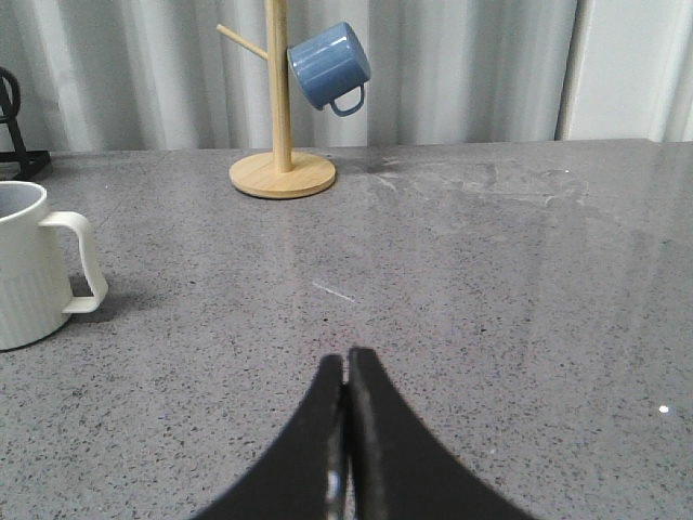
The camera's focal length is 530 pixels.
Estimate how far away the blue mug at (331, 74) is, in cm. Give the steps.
Actual size ≈ 7.9 cm
Edges: (302, 89), (366, 57)
Size in pixels = √((366 - 302)² + (89 - 57)²) = 72 px
Depth = focal length · actual size / size in pixels = 530 · 7.9 / 72 = 58.2 cm
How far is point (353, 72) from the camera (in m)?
0.548
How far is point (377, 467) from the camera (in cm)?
7.2
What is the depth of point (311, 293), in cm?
42.7
